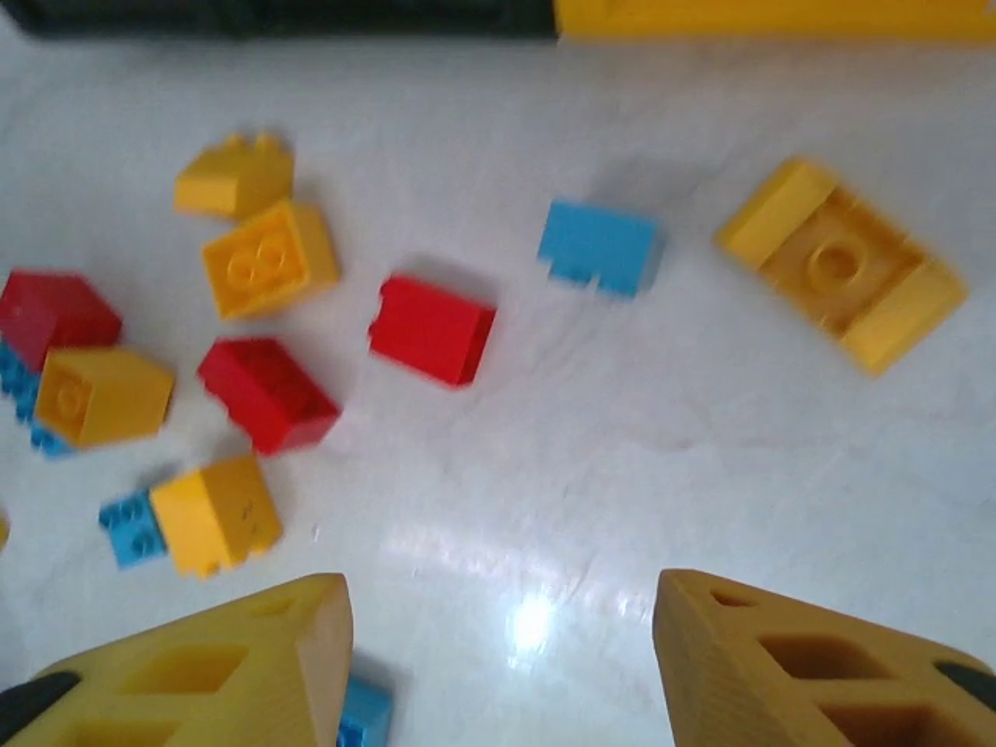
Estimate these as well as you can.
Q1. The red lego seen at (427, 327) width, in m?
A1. 0.040 m

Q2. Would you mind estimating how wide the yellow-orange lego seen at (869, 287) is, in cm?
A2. 3.1 cm

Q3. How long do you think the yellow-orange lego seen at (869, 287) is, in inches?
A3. 2.3 in

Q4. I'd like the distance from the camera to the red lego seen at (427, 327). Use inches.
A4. 8.6 in

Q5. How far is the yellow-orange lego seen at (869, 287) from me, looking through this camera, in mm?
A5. 164 mm

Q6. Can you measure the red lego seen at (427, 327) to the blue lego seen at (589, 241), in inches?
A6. 2.7 in

